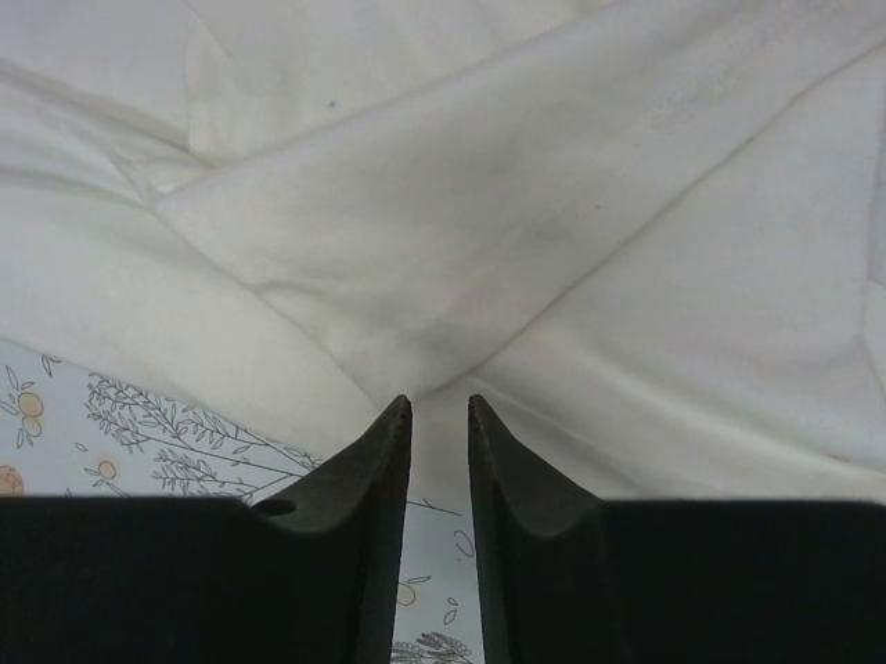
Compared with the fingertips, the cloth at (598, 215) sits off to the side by 4.6 cm to the right.
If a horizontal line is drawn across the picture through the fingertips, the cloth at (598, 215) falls above it.
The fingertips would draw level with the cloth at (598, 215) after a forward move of 4.6 cm.
